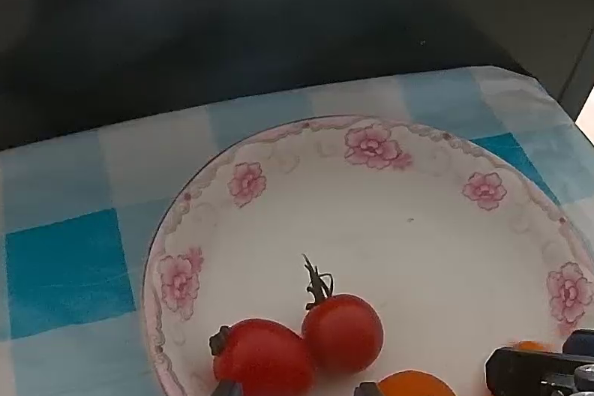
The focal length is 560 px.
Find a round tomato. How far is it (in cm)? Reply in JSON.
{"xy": [341, 331], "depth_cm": 19.8}
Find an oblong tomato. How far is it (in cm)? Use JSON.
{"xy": [264, 358], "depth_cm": 18.6}
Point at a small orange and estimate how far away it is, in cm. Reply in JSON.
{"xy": [416, 392], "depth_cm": 17.9}
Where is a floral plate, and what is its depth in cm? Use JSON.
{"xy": [452, 179], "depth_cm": 25.9}
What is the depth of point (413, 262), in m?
0.246
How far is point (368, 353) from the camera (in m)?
0.201
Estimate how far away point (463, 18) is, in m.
0.299
